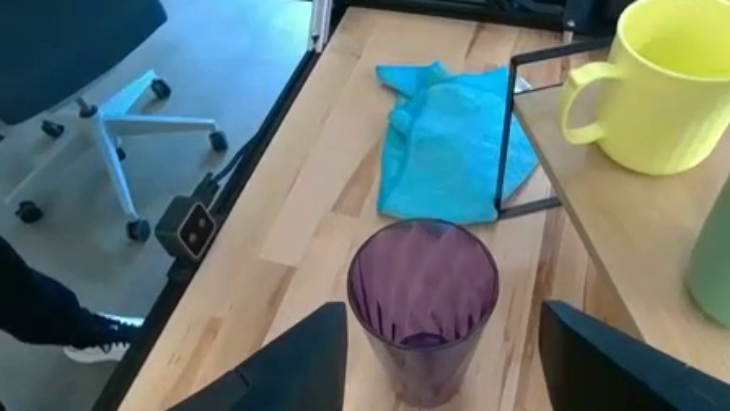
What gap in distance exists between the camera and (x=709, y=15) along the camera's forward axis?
0.329 metres

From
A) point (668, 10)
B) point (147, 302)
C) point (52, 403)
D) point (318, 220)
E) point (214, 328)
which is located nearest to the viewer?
point (668, 10)

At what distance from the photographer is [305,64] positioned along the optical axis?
0.722 meters

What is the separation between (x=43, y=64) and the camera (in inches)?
53.31

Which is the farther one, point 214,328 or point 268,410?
point 214,328

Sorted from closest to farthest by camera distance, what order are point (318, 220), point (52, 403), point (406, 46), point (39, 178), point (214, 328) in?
point (214, 328), point (318, 220), point (406, 46), point (52, 403), point (39, 178)

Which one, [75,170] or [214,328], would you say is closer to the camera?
[214,328]

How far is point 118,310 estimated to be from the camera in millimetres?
1534

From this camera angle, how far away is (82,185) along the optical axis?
1.853 metres

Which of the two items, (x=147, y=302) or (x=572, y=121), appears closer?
(x=572, y=121)

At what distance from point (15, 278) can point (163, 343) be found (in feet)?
2.830

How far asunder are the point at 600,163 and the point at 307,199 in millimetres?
308

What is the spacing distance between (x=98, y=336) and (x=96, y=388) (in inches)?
5.45

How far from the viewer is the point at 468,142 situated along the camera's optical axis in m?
0.561

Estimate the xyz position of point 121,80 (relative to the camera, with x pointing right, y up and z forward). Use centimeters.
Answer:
(-95.5, 48.8, 216.9)

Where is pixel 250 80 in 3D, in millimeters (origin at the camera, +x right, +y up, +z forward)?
(-443, 484, 2125)

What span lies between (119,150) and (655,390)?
6.827 ft

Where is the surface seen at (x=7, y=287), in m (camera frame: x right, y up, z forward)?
(-0.739, -0.172, 1.130)

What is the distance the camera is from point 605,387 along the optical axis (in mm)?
75

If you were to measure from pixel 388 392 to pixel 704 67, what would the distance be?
33.7 centimetres

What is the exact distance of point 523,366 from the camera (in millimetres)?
437

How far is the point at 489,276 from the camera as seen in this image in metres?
0.307

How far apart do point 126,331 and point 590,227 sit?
1.404 meters
